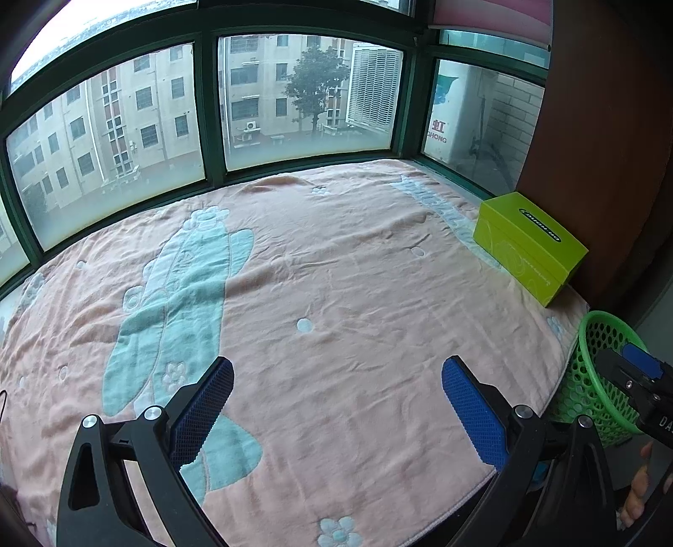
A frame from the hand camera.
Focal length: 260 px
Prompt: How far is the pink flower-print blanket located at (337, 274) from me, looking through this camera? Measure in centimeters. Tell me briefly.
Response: It's roughly 37.3cm from the lens.

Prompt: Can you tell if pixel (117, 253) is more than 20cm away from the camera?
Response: yep

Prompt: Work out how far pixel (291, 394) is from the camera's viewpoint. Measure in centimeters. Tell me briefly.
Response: 24.5cm from the camera.

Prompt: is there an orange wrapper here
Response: nope

